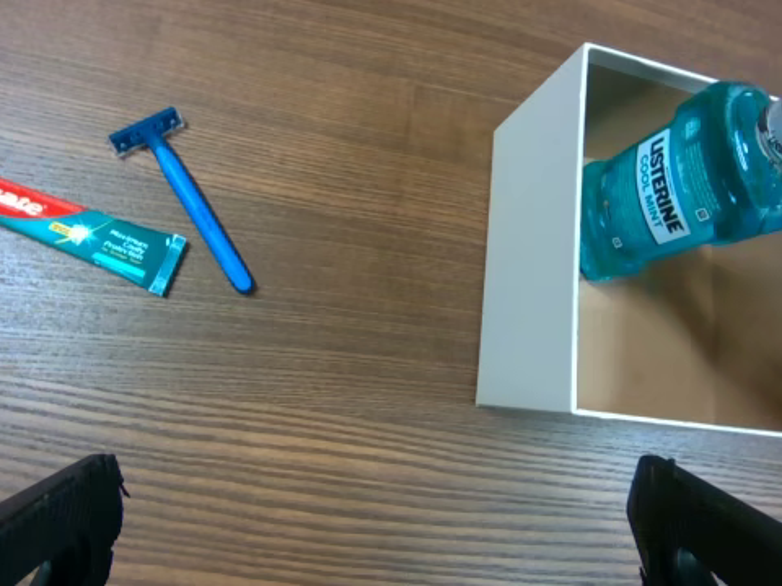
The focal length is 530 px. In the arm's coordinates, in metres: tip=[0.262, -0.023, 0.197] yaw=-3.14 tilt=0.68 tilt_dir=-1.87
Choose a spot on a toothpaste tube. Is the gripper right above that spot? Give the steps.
Toothpaste tube: at (129, 249)
Spot straight below the gripper: (288, 421)
Error right in the image ≈ -0.089 m
Error up in the image ≈ 0.089 m
Image right, in the arm's axes = (cos(yaw), sin(yaw)) = (cos(-3.14), sin(-3.14)) = (-1.000, -0.002)
Image up, in the arm's axes = (-sin(yaw), cos(yaw)) = (0.002, -1.000)
Move = error right · image right + error up · image up = -0.089 · (-1.000, -0.002) + 0.089 · (0.002, -1.000) = (0.089, -0.089) m
Target = tip + move = (0.262, -0.023) + (0.089, -0.089) = (0.351, -0.112) m
Distance to move = √(0.089² + (-0.089)²) = 0.126 m
Lined up (within 0.02 m)? 0.126 ≥ 0.02, so no
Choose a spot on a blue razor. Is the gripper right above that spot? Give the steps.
Blue razor: at (144, 135)
Spot straight below the gripper: (288, 421)
Error right in the image ≈ -0.088 m
Error up in the image ≈ 0.155 m
Image right, in the arm's axes = (cos(yaw), sin(yaw)) = (cos(-3.14), sin(-3.14)) = (-1.000, -0.002)
Image up, in the arm's axes = (-sin(yaw), cos(yaw)) = (0.002, -1.000)
Move = error right · image right + error up · image up = -0.088 · (-1.000, -0.002) + 0.155 · (0.002, -1.000) = (0.088, -0.155) m
Target = tip + move = (0.262, -0.023) + (0.088, -0.155) = (0.350, -0.178) m
Distance to move = √(0.088² + (-0.155)²) = 0.178 m
Lined up (within 0.02 m)? 0.178 ≥ 0.02, so no
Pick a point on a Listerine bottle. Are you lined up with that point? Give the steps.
Listerine bottle: at (694, 189)
Spot straight below the gripper: (288, 421)
Error right in the image ≈ 0.177 m
Error up in the image ≈ 0.113 m
Image right, in the arm's axes = (cos(yaw), sin(yaw)) = (cos(-3.14), sin(-3.14)) = (-1.000, -0.002)
Image up, in the arm's axes = (-sin(yaw), cos(yaw)) = (0.002, -1.000)
Move = error right · image right + error up · image up = 0.177 · (-1.000, -0.002) + 0.113 · (0.002, -1.000) = (-0.177, -0.113) m
Target = tip + move = (0.262, -0.023) + (-0.177, -0.113) = (0.085, -0.136) m
Distance to move = √((-0.177)² + (-0.113)²) = 0.210 m
Lined up (within 0.02 m)? 0.210 ≥ 0.02, so no
